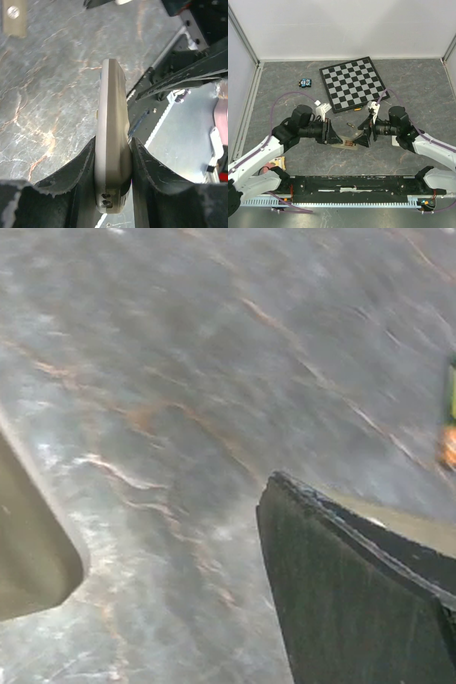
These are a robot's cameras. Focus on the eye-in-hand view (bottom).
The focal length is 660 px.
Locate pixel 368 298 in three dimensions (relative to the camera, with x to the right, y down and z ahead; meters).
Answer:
(0.057, -0.067, 0.290)

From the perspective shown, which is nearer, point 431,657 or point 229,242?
point 431,657

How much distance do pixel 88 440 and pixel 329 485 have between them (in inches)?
4.19

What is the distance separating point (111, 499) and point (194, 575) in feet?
0.16

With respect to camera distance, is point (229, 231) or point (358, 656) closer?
point (358, 656)

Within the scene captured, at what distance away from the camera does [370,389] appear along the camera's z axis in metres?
0.28

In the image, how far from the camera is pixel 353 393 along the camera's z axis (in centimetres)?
27.9

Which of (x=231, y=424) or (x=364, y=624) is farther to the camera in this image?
(x=231, y=424)

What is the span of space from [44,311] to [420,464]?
18.9 centimetres

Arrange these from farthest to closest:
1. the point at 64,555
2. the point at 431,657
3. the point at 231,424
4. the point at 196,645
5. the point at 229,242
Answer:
the point at 229,242 > the point at 231,424 > the point at 196,645 > the point at 64,555 > the point at 431,657

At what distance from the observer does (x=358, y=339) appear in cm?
28.5

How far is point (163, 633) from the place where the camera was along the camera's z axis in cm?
26.6

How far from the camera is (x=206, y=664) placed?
259 mm

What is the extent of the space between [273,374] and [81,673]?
148 millimetres

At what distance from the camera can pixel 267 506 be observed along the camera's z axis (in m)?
0.15

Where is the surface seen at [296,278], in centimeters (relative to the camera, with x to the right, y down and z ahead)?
(2.9, -7.9, 29.9)

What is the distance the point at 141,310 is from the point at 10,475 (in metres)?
0.18

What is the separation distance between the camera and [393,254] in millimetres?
293

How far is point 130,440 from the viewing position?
0.959ft

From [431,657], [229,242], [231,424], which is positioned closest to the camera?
[431,657]

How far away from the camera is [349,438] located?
27.4 cm

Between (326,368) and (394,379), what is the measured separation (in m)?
0.03

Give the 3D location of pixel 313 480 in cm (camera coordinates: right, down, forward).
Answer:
(3.2, 0.9, 27.2)
